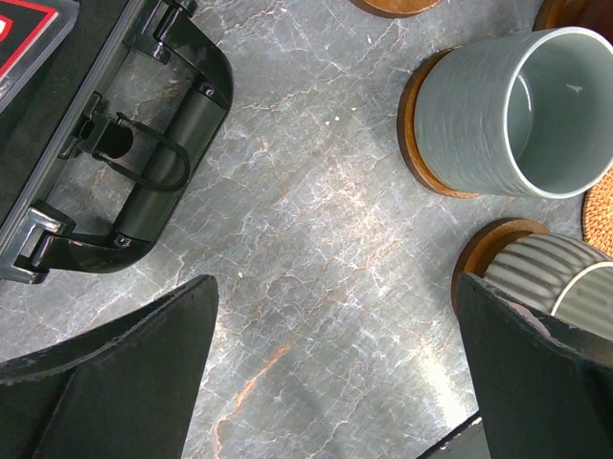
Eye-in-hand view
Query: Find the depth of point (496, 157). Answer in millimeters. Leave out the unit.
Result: 215
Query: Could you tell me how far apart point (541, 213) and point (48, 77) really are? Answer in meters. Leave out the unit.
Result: 0.354
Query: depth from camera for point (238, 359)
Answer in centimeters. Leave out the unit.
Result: 29.1
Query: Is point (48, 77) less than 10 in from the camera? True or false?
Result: true
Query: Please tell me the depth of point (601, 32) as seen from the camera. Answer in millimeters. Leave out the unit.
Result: 253
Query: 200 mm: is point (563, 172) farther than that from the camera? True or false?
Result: true
